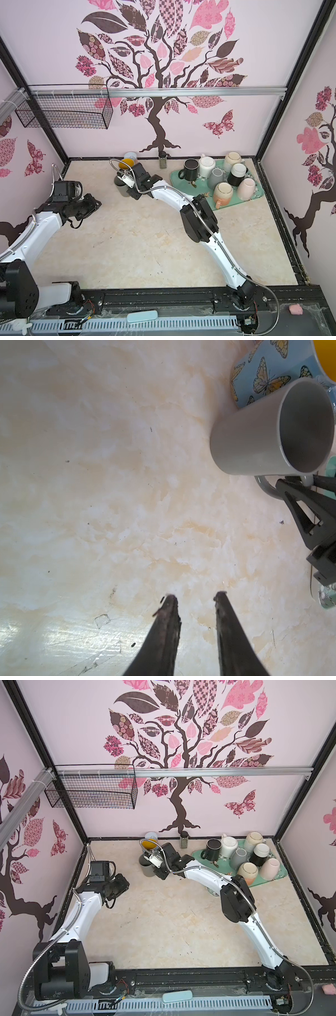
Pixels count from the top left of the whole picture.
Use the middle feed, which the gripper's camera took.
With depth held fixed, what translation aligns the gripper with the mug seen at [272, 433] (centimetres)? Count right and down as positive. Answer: (7.1, -6.2)
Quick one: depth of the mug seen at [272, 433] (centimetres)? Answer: 16.8
